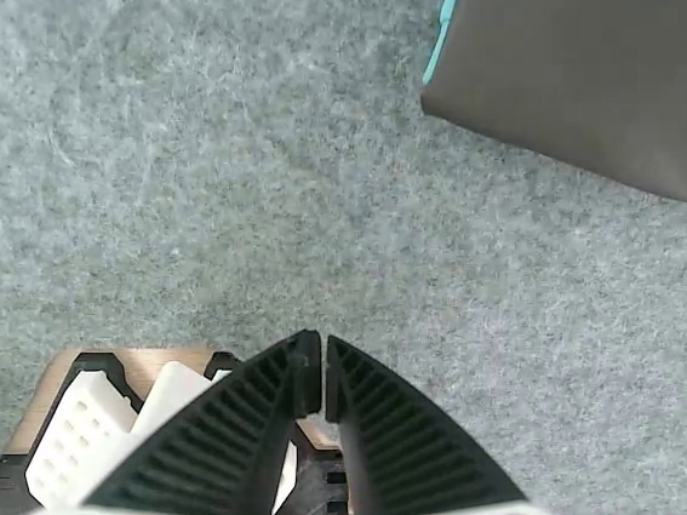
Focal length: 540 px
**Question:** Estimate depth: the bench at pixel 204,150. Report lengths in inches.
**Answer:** 7.9 in

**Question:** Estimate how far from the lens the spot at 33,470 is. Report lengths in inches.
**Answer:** 9.0 in

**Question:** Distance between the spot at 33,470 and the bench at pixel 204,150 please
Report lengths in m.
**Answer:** 0.150 m

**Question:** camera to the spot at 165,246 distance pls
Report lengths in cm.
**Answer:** 21.2 cm

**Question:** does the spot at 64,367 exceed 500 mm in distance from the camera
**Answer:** no

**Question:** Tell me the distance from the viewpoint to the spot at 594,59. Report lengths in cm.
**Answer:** 15.4 cm

